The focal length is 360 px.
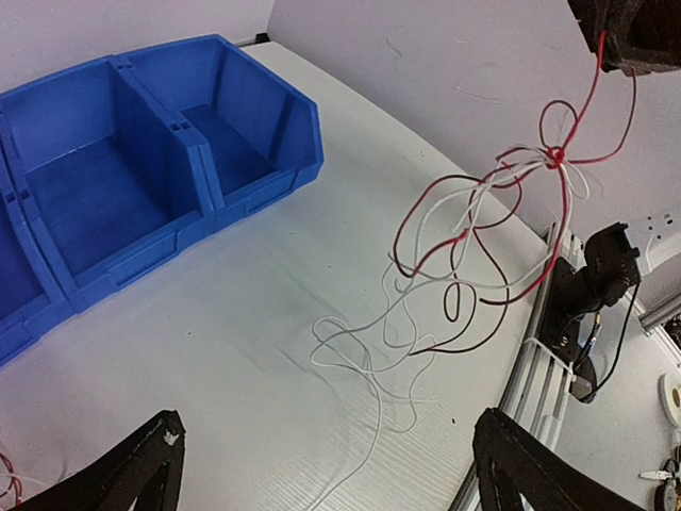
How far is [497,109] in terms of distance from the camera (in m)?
0.555

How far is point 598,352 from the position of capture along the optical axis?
17.69 inches

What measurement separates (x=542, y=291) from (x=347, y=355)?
1.125 ft

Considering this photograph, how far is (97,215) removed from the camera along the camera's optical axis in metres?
0.331

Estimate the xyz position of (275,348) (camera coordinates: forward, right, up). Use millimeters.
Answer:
(322, -51, -91)

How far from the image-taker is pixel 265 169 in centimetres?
44.8

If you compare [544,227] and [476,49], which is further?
[544,227]

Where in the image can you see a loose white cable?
(372, 367)

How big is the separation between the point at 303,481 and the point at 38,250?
0.894 feet

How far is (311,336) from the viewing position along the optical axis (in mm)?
341

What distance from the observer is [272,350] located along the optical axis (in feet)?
1.052

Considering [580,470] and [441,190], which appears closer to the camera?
[580,470]

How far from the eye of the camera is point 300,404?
299 mm

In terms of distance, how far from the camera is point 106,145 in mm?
385

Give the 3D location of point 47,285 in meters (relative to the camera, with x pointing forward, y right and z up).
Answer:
(0.210, -0.209, -0.027)

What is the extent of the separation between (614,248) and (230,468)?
1.639ft

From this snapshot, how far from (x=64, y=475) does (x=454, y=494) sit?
1.139ft

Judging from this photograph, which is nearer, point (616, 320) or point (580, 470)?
point (580, 470)
